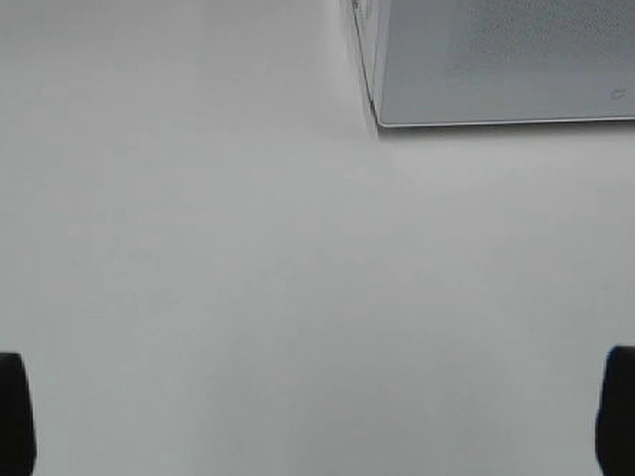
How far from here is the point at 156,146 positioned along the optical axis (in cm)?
52.7

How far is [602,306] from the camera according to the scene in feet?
1.406

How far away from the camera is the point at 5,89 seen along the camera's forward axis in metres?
0.573

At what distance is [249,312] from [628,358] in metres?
0.327

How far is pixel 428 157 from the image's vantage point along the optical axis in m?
0.515

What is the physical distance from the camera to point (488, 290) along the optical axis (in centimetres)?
43.7

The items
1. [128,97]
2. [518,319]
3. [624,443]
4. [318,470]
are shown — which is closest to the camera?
[624,443]

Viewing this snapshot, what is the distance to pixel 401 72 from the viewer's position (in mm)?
484

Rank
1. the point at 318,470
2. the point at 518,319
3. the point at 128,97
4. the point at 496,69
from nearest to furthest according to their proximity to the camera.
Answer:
the point at 318,470
the point at 518,319
the point at 496,69
the point at 128,97

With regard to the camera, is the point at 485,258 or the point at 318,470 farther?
the point at 485,258

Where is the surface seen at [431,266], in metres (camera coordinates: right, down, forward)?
(0.072, 0.018, 0.450)

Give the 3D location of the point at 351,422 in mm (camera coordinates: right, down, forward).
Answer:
(18, 98, 381)

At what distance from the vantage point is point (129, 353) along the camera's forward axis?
0.408 metres

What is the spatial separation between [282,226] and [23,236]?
17.0 centimetres

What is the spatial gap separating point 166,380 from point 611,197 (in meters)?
0.319

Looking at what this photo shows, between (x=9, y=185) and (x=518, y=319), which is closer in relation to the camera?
(x=518, y=319)

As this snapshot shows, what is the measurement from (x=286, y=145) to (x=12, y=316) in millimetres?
222

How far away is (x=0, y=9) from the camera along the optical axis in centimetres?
65.3

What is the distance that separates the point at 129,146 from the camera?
527mm

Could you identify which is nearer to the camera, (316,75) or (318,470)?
(318,470)

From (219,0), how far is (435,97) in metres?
0.271

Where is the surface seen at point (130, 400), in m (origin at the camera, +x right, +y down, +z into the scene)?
(-0.101, 0.088, 0.388)

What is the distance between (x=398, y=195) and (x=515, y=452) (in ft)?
0.628
